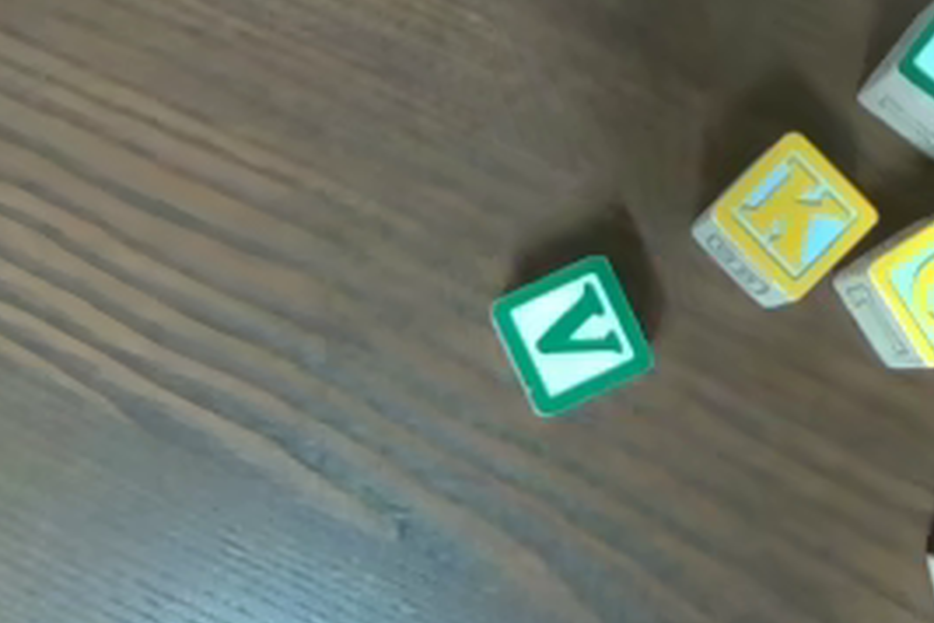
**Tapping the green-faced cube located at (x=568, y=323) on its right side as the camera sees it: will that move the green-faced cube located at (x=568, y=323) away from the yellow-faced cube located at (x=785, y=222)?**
yes

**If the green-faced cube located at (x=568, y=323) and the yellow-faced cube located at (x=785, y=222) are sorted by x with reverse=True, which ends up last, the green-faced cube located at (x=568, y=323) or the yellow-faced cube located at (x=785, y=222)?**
the green-faced cube

